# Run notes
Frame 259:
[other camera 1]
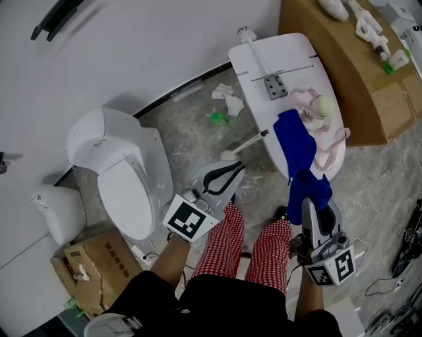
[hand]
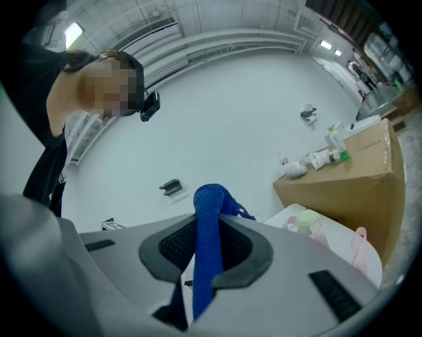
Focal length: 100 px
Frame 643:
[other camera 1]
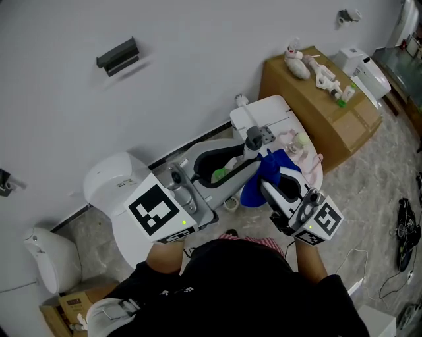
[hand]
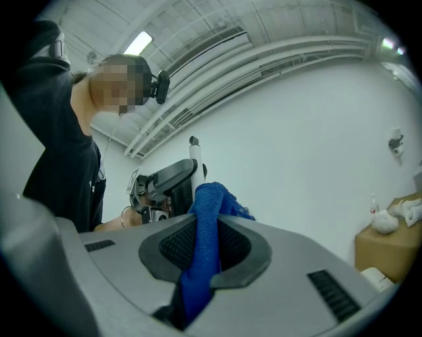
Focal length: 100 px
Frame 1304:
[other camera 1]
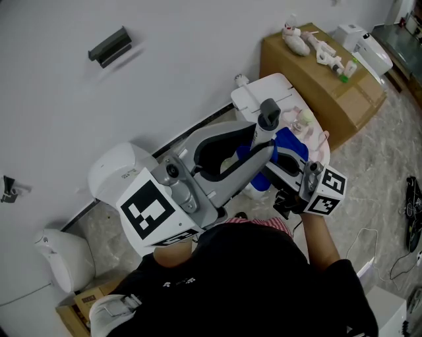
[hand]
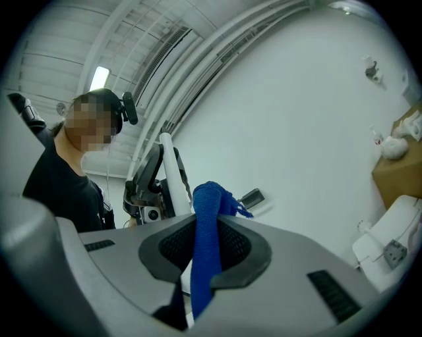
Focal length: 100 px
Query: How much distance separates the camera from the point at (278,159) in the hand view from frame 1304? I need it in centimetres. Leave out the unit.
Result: 64.5
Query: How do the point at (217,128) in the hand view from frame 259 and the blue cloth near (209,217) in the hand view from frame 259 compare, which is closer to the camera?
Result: blue cloth near (209,217) in the hand view from frame 259
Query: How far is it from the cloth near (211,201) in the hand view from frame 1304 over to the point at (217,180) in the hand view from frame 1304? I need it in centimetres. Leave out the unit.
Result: 87.8
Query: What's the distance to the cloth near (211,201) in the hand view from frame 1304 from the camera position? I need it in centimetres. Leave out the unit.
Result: 10.3
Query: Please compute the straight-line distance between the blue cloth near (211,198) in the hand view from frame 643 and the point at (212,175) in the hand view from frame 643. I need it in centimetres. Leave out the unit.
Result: 91.6
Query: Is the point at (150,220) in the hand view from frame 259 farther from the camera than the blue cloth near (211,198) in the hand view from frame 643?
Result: Yes
